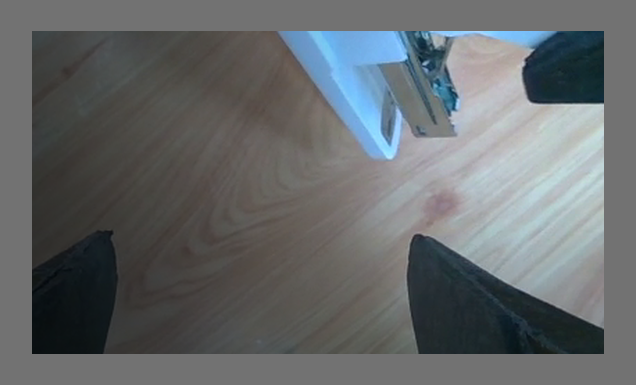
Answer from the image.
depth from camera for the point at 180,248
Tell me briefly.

23.4 centimeters, roughly.

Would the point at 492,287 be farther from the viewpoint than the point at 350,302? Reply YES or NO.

NO.

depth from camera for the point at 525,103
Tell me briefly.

Depth: 26.2 centimeters.

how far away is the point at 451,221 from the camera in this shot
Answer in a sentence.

It's 26.2 centimeters away.

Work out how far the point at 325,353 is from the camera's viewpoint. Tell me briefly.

Roughly 25.7 centimeters.

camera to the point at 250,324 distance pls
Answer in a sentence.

Its depth is about 24.7 centimeters.

